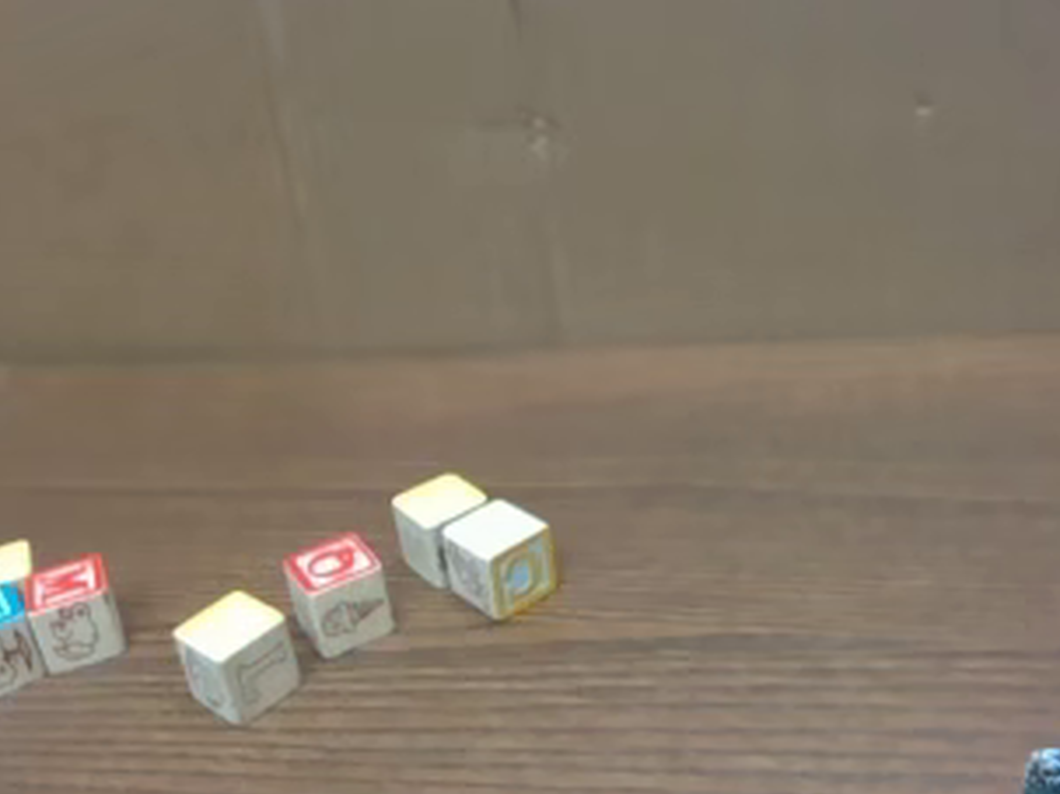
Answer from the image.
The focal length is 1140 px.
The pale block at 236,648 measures 1.5 inches across.
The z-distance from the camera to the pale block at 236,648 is 15.3 inches.
